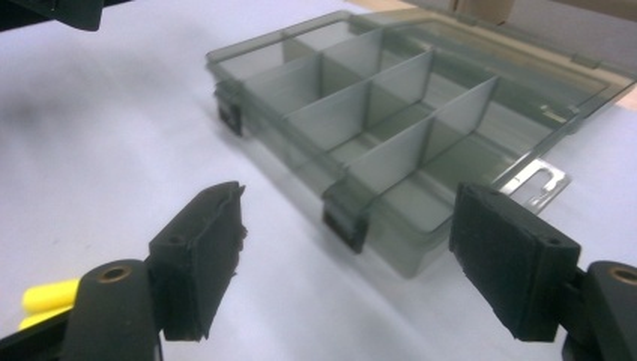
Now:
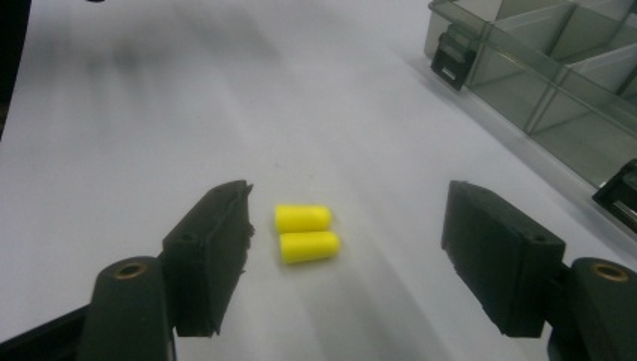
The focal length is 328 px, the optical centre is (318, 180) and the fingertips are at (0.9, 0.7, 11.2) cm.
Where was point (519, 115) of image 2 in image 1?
[282, 155]
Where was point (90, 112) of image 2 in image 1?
out of view
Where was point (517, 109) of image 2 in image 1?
[279, 151]
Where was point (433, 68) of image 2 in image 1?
[222, 119]
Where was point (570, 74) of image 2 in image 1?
[286, 125]
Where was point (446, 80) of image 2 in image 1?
[232, 129]
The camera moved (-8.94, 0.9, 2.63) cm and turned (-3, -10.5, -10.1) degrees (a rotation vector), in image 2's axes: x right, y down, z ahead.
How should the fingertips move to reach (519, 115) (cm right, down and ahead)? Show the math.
Same point in image 1: (282, 155)
Lens distortion: small
Corrected for the turn = (282, 155) rotated by (3, 10.5, 10.1) degrees = (348, 137)
Shift in x = 348 - 519 = -171 px
Pixels from centre = 348 - 318 = 30 px
Depth = (focal length * move right - pixels from centre * move ahead) / shift = (328 * (-8.94) - 30 * 2.63) / (-171) = (-2932.32 - 78.9) / (-171) = -3011.22 / (-171) = 17.6 cm
Right of the camera = (x - centre x) * depth / focal length = (519 - 318) * 17.6 / 328 = 10.8 cm
Down from the camera = (y - centre y) * depth / focal length = (115 - 180) * 17.6 / 328 = -3.5 cm
Offset = (right, down, depth) - fingertips = (10.8, -3.5, 17.6) - (0.9, 0.7, 11.2) = (9.9, -4.2, 6.4) cm
Is that point where the fingertips would close? no
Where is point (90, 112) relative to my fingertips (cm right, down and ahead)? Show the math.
Same point in image 1: out of view, so can't triangulate
Depth by eye: about 20.8 cm
Right of the camera: about -14.6 cm
Down from the camera: about -4.4 cm
Offset = (right, down, depth) - fingertips = (-14.6, -4.4, 20.8) - (0.9, 0.7, 11.2) = (-15.5, -5.1, 9.6) cm
Is that point where the fingertips would close? no
